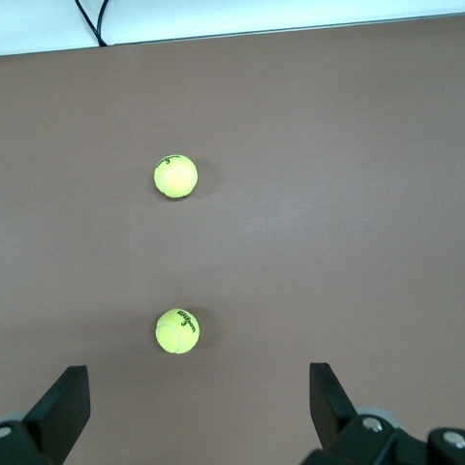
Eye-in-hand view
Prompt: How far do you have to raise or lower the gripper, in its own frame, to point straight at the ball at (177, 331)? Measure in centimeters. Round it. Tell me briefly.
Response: It's 13 centimeters down in the gripper's frame.

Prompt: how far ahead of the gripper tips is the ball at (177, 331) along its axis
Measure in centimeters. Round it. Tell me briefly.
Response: Roughly 39 centimeters.

